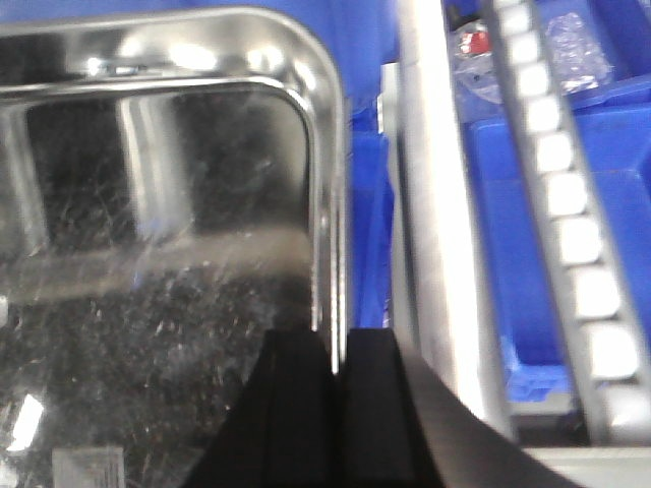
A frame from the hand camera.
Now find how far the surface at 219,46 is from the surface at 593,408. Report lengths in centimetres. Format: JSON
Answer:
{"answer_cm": 25.3}
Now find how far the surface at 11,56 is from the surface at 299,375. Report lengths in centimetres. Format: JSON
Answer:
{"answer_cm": 17.7}
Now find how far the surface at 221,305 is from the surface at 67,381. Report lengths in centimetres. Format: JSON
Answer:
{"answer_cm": 5.7}
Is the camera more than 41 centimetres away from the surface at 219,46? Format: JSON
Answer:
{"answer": false}
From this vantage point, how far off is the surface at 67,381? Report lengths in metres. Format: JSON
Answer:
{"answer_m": 0.173}
